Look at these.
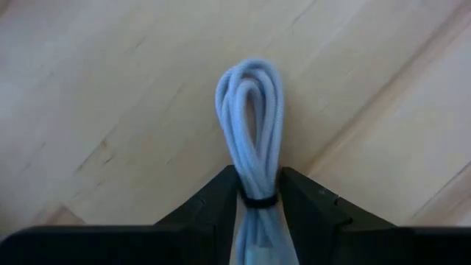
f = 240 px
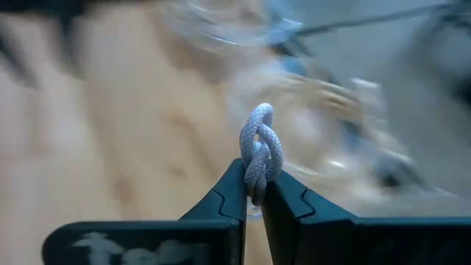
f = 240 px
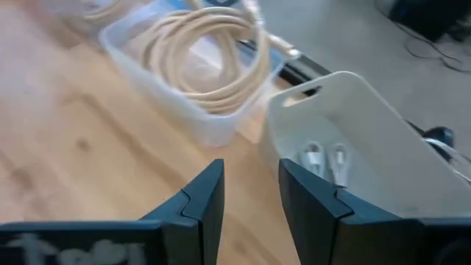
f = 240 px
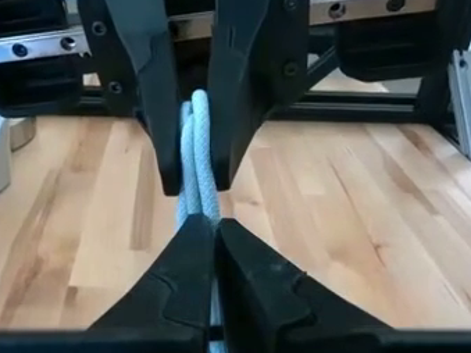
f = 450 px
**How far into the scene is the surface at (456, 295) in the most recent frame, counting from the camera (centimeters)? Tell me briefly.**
Somewhere near 40.1cm.

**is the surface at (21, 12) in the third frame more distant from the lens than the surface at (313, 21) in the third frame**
No.

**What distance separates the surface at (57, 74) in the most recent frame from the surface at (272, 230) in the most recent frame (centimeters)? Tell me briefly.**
My estimate is 30.5cm.

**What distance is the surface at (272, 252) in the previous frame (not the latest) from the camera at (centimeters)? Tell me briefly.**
About 25.6cm.

